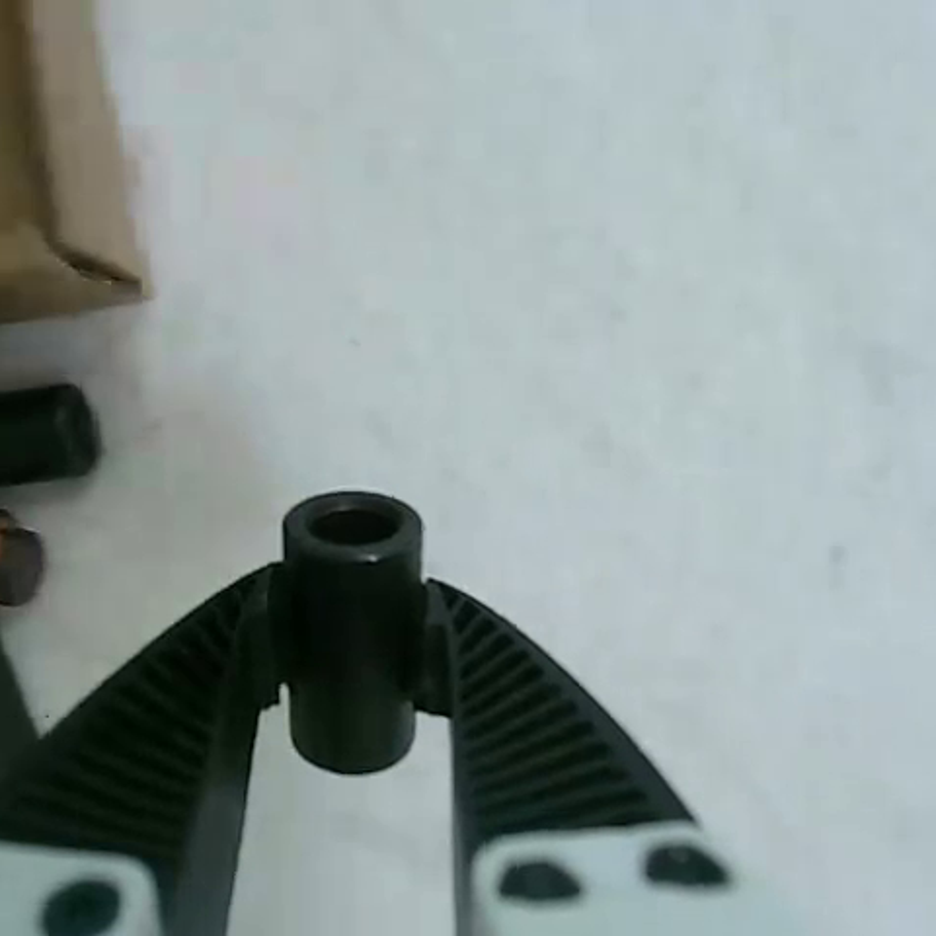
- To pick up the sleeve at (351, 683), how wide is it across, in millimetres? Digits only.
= 18
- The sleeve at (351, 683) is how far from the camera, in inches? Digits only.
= 5
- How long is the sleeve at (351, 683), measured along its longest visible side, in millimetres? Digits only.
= 41
